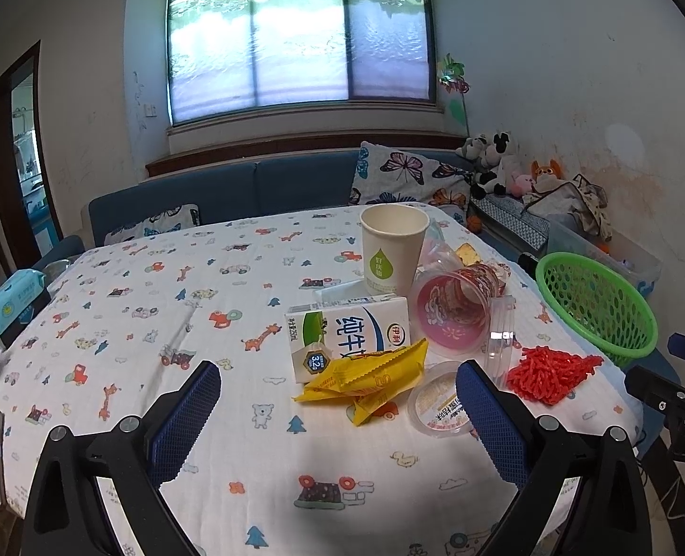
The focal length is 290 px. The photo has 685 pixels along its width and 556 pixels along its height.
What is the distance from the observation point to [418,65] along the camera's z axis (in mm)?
1759

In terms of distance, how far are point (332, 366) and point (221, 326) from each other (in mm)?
202

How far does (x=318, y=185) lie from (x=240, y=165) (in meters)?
0.40

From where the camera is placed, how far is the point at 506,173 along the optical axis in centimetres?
118.8

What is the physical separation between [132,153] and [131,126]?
16.9cm

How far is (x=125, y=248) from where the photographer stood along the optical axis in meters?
0.58

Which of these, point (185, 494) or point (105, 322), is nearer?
point (185, 494)

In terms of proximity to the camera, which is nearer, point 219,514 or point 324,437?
point 219,514

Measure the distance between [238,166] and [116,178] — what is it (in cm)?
81.4

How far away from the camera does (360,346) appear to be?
0.25 meters

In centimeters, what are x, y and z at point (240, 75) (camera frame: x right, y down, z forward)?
(-72.1, -146.4, 163.8)

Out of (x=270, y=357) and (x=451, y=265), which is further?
(x=451, y=265)

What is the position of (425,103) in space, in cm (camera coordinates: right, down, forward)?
(64.4, -134.7, 189.4)

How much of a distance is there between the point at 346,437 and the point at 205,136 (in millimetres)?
2138

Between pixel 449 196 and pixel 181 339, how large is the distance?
1.30m

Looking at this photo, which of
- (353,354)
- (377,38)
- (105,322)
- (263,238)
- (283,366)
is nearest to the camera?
(353,354)

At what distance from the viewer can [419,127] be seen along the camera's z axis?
76.29 inches

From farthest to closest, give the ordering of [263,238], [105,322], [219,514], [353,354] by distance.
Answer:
[263,238], [105,322], [353,354], [219,514]

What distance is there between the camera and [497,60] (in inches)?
43.74

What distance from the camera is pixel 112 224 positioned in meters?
1.22

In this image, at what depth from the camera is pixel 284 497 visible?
165 millimetres

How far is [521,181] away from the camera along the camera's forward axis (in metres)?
1.12

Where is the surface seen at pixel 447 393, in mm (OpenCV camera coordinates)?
(85, 92, 210)
